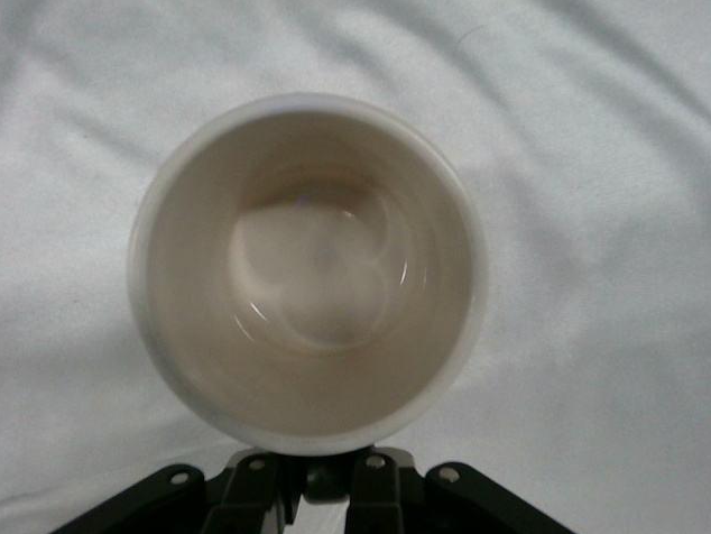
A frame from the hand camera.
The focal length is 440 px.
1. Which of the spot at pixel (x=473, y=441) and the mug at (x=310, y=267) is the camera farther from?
the spot at pixel (x=473, y=441)
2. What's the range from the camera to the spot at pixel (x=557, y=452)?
approx. 22.5 centimetres
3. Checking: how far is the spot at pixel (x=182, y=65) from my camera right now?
approx. 23.0 centimetres
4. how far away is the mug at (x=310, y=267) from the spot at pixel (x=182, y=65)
approx. 13.5 centimetres
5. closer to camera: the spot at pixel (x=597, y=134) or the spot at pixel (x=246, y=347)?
the spot at pixel (x=246, y=347)
